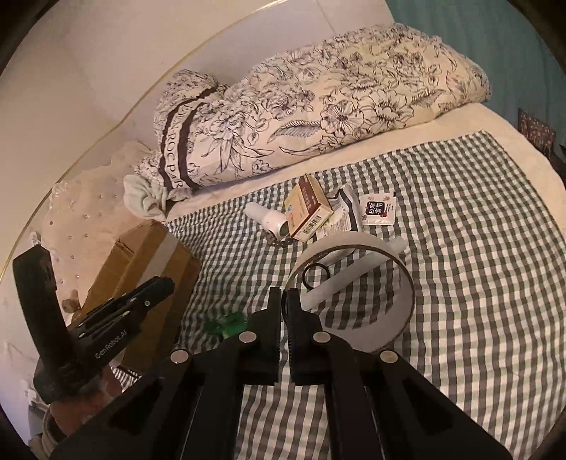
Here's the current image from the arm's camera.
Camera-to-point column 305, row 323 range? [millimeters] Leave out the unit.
95

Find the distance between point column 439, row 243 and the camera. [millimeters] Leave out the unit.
238

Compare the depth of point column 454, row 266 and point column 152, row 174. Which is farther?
point column 152, row 174

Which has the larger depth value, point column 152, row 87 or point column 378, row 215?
point column 152, row 87

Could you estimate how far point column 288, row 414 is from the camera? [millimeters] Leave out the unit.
193

